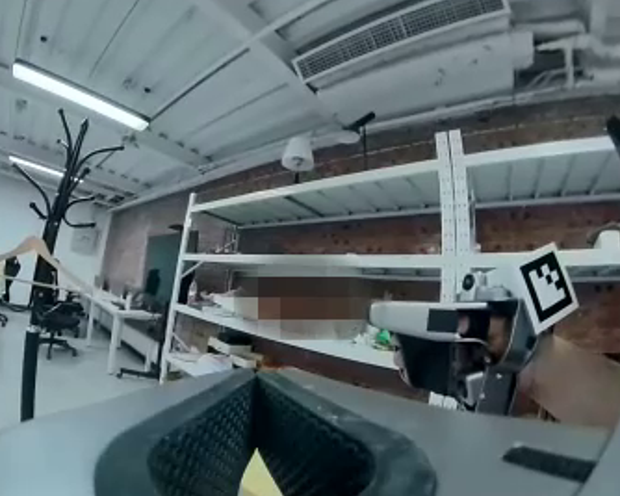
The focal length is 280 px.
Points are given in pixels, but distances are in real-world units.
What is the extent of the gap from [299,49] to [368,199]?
1170 mm

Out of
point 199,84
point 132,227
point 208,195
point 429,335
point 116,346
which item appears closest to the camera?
point 429,335

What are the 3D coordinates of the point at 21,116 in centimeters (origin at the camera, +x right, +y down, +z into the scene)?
(-353.2, -169.1, 214.6)

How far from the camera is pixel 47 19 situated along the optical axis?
3.566ft

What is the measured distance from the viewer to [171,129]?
9.050ft

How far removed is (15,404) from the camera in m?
1.250

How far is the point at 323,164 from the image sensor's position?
7.795ft

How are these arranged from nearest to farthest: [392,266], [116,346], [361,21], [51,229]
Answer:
[51,229] < [392,266] < [361,21] < [116,346]

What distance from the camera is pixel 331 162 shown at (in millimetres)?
2335

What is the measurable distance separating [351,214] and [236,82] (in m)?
1.443

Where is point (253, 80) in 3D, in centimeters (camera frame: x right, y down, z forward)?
(-41.7, -137.6, 205.5)

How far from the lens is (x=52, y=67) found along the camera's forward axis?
5.071ft

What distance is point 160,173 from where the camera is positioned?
13.332 feet

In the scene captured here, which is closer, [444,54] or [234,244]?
[444,54]

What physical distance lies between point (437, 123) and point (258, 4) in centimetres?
142.7

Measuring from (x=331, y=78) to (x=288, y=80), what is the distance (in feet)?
0.995

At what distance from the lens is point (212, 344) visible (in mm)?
2259

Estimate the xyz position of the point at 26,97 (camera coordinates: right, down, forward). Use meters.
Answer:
(-2.627, -1.471, 1.616)

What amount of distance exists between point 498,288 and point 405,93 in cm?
184.8

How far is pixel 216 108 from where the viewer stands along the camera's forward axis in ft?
7.954

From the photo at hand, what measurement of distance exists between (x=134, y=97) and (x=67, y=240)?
410.7 cm

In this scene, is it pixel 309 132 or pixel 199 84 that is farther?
pixel 309 132
